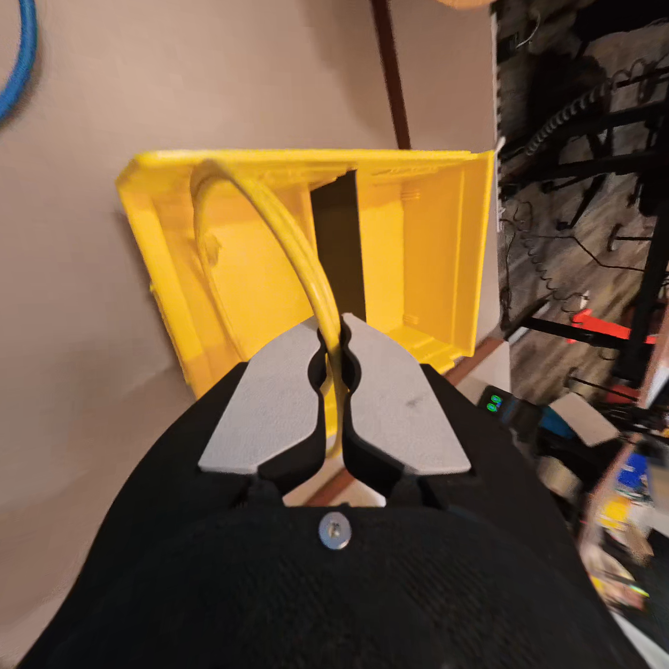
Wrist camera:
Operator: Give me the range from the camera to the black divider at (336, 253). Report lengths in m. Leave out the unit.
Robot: 0.264
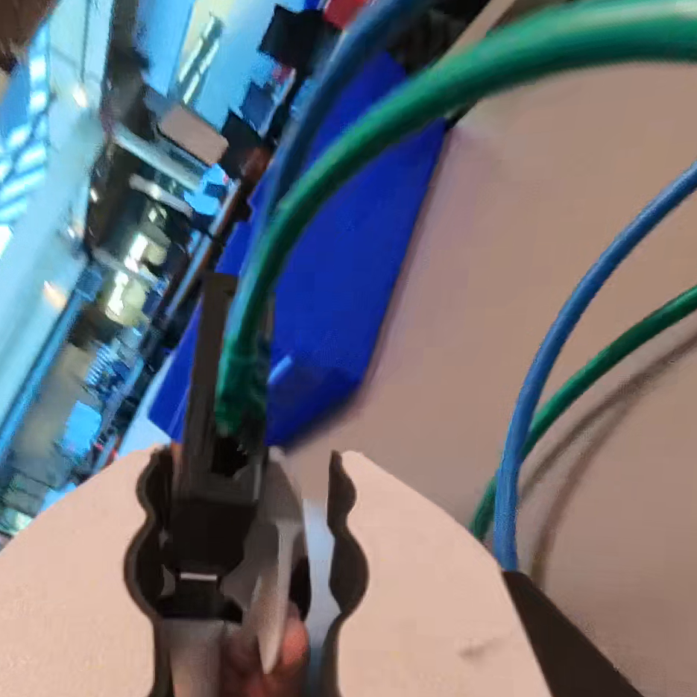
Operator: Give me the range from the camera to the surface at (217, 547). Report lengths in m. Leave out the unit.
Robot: 0.180
